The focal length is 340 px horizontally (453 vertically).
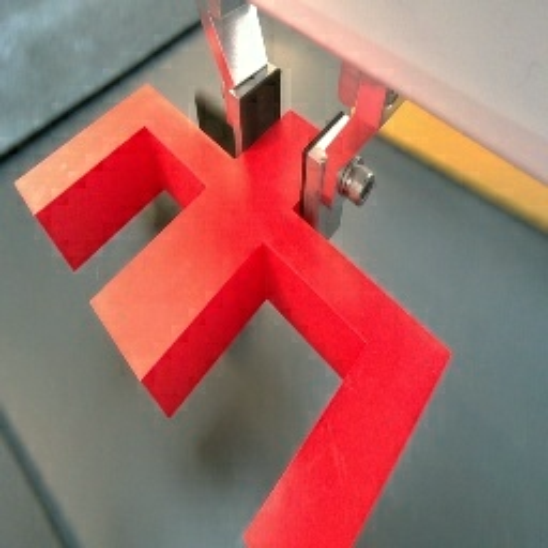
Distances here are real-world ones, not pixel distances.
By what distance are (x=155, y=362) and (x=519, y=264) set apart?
29.2 centimetres

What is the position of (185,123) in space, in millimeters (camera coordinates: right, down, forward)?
(-40, -55, 162)

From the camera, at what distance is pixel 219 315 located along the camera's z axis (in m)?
0.126

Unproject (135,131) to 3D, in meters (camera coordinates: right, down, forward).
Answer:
(-0.063, -0.051, 0.160)

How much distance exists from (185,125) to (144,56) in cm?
29.9

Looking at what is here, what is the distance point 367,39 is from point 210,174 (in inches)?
3.53

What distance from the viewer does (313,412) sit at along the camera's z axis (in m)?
0.219

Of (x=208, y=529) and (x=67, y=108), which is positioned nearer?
(x=208, y=529)

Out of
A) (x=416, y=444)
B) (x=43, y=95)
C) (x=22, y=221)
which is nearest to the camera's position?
(x=416, y=444)

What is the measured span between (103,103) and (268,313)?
0.275 meters

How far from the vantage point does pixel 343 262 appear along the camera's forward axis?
4.88 inches

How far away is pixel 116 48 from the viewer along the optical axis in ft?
1.252

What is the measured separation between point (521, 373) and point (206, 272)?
0.757ft

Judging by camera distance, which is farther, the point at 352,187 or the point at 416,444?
the point at 416,444

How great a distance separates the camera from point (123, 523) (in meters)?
0.191

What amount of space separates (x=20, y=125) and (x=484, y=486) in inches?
17.69

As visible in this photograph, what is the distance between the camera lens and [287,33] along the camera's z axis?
0.437m

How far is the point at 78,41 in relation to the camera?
36.0 cm

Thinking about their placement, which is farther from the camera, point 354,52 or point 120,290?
point 120,290

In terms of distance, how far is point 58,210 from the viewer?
14.6cm

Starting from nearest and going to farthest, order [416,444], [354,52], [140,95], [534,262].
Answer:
[354,52] → [140,95] → [416,444] → [534,262]

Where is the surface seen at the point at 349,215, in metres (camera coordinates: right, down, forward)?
(0.073, -0.039, 0.296)

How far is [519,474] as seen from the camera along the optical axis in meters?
0.201
